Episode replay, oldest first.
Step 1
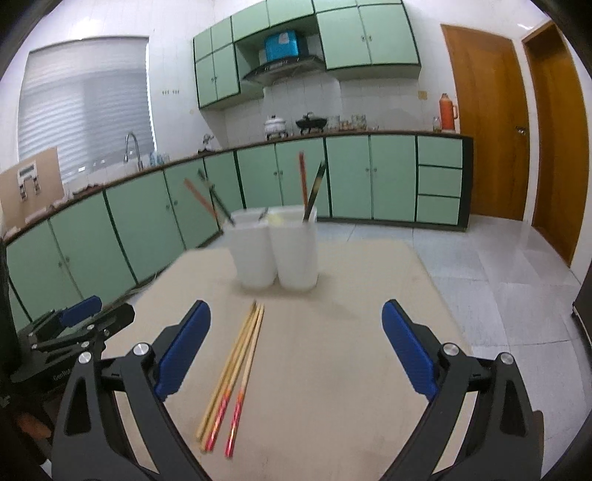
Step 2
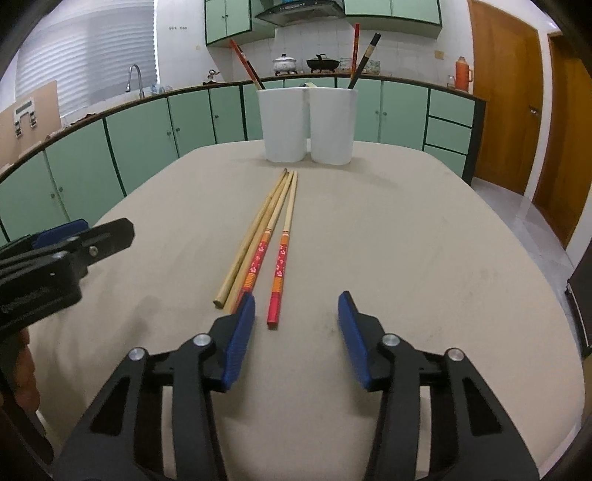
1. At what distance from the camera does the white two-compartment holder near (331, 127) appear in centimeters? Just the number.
30.0
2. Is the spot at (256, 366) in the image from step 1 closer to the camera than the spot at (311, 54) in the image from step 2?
Yes.
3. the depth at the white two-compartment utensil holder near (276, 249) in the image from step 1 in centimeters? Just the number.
35.6
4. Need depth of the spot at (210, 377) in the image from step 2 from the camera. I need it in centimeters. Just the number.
6.2
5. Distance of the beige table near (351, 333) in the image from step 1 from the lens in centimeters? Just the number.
27.5
